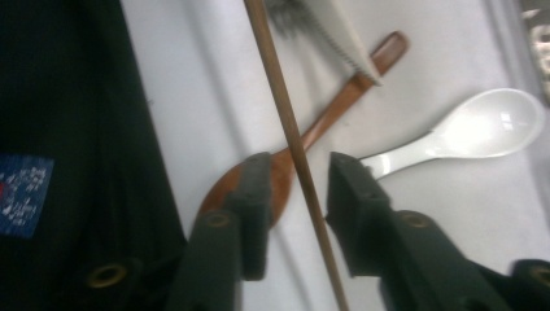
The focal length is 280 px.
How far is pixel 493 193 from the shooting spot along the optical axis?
0.19 meters

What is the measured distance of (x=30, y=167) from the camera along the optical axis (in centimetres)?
17.0

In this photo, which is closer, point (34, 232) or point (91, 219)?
point (34, 232)

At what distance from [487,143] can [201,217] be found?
19.9cm

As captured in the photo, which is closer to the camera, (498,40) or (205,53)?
(205,53)

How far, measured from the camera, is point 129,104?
0.633 feet

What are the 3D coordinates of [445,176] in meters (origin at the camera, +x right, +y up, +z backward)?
(0.116, -0.014, -0.190)

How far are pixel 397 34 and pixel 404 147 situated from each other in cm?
7.4

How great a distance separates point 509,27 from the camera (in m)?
0.20

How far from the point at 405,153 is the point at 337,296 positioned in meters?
0.10

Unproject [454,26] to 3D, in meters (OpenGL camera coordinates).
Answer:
(0.127, 0.091, -0.196)

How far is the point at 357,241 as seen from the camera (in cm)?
7.7

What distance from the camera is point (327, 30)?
0.17m

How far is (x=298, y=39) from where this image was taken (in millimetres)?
181

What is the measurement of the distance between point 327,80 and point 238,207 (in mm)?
131

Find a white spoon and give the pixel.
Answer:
[479, 127]

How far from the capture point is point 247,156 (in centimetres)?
17.4

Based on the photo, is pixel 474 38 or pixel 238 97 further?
pixel 474 38
